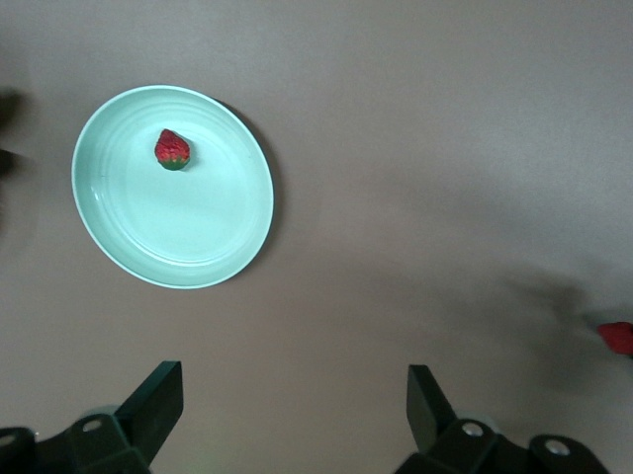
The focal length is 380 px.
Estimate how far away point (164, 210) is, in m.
0.397
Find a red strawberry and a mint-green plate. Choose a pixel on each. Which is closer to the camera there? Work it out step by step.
Red strawberry: at (172, 148), depth ~ 35.1 cm
Mint-green plate: at (185, 227), depth ~ 40.1 cm
Depths: 35.1 < 40.1
Closer: red strawberry
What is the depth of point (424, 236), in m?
0.392
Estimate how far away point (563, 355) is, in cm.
42.4
